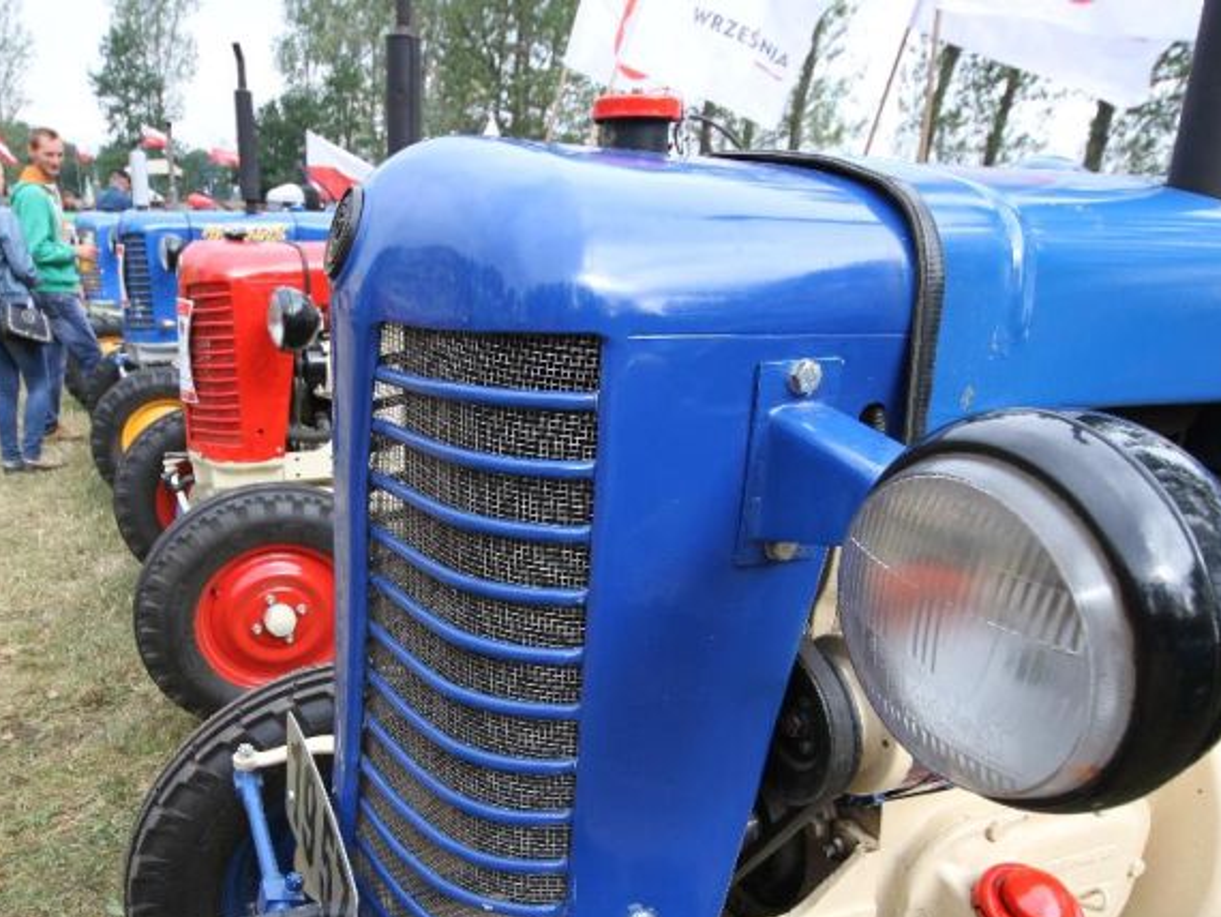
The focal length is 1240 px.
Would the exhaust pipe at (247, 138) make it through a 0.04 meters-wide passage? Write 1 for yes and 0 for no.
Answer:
0
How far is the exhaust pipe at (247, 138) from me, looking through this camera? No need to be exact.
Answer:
Approximately 4.3 meters.
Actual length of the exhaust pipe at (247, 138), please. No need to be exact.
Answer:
0.6 meters.
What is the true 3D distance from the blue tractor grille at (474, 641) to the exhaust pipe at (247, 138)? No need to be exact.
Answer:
About 3.7 meters.
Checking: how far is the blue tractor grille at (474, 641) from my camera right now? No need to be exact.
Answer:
Close to 1.0 meters.
